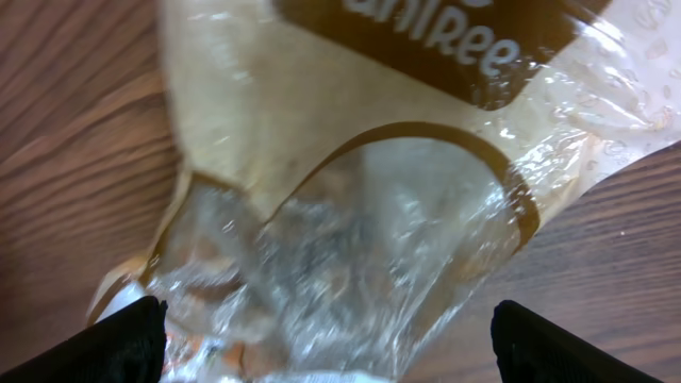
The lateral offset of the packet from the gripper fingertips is 2.1 cm to the right.
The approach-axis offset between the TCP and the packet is 4.1 cm.
